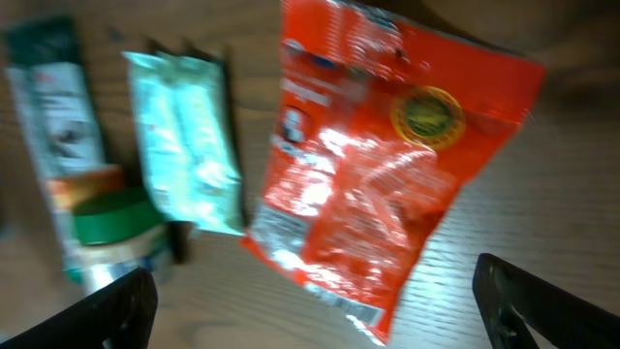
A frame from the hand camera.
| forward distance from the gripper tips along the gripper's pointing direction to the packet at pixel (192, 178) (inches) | 5 |
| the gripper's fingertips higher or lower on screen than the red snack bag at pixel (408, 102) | lower |
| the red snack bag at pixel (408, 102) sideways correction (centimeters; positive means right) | +4 |
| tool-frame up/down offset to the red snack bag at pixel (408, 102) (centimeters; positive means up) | +4 |
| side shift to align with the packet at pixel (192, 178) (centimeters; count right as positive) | -8 |
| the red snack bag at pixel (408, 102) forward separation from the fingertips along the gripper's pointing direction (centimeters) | 6 |
